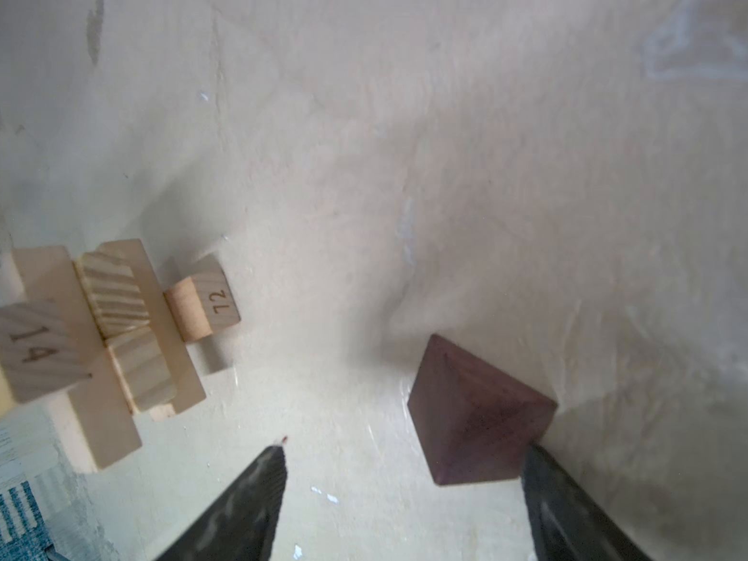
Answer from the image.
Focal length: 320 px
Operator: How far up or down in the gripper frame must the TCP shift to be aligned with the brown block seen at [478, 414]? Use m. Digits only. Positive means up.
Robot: 0.02
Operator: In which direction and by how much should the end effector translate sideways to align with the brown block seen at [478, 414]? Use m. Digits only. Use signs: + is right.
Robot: 0.02
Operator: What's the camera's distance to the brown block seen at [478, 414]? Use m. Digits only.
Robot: 0.09
